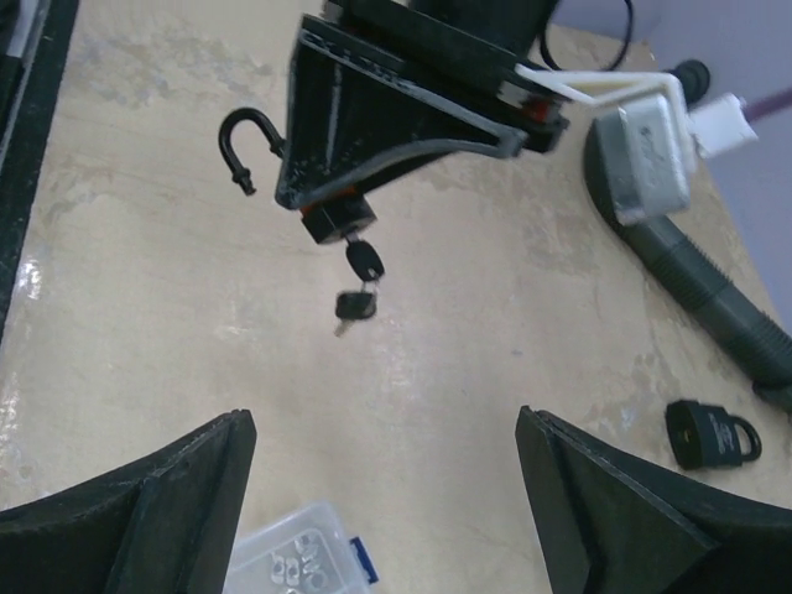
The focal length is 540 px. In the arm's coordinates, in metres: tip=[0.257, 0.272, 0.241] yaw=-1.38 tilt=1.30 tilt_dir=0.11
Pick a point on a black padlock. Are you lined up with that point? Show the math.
Black padlock: at (702, 426)
Going straight down, the gripper lands at: (283, 539)
Error right in the picture ≈ 0.328 m
Error up in the picture ≈ 0.095 m
Picture right, in the arm's axes = (cos(yaw), sin(yaw)) = (cos(-1.38), sin(-1.38)) = (0.190, -0.982)
Picture up, in the arm's axes = (-sin(yaw), cos(yaw)) = (0.982, 0.190)
Move = error right · picture right + error up · picture up = 0.328 · (0.190, -0.982) + 0.095 · (0.982, 0.190) = (0.156, -0.304) m
Goal = tip + move = (0.257, 0.272) + (0.156, -0.304) = (0.413, -0.032) m
Length of the move = √(0.156² + (-0.304)²) = 0.342 m
Lined up (within 0.02 m)? 0.342 ≥ 0.02, so no
